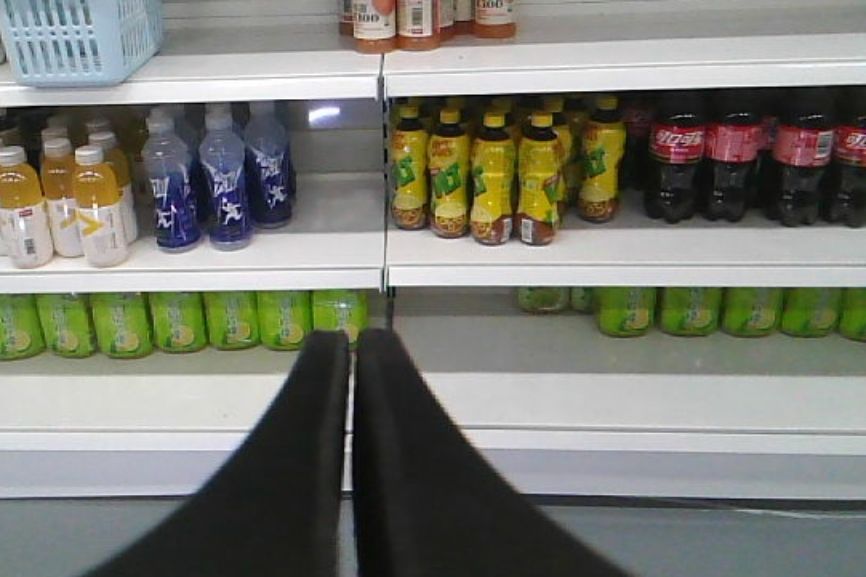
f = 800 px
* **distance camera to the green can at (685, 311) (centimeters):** 121.8
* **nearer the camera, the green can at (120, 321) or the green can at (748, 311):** green can at (748, 311)
